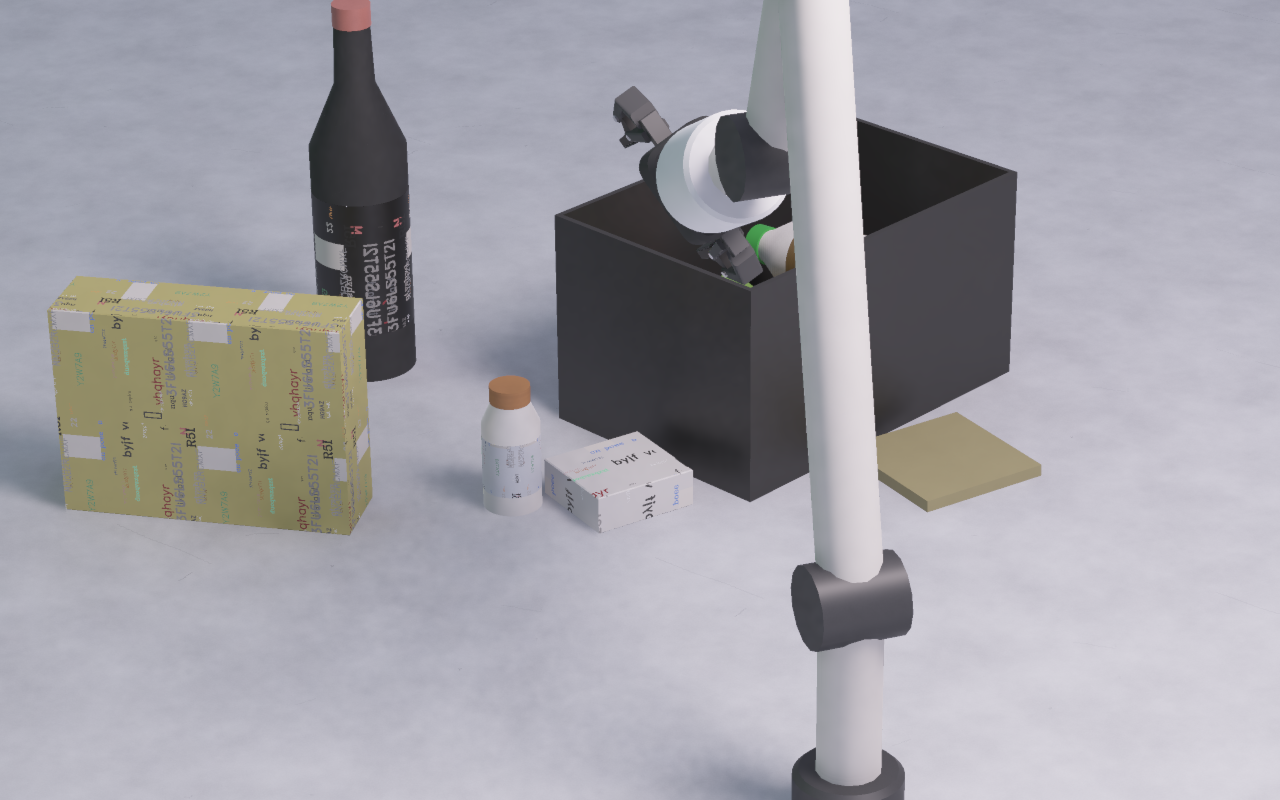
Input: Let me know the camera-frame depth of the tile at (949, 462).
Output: It's 2.59 meters away.
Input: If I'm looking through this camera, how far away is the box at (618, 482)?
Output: It's about 2.53 meters away.
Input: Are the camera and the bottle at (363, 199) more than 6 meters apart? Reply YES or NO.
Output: NO
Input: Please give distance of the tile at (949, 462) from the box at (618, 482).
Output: Roughly 0.25 meters.
